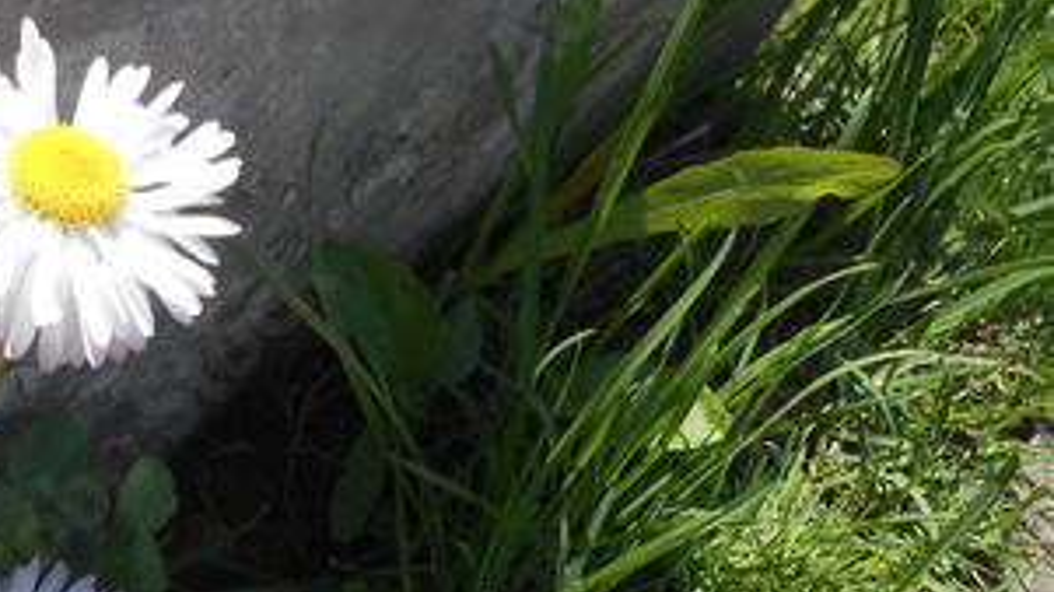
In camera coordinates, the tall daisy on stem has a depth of 293 millimetres.
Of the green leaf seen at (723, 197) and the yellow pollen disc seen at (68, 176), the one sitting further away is the green leaf.
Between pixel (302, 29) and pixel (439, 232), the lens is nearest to pixel (302, 29).
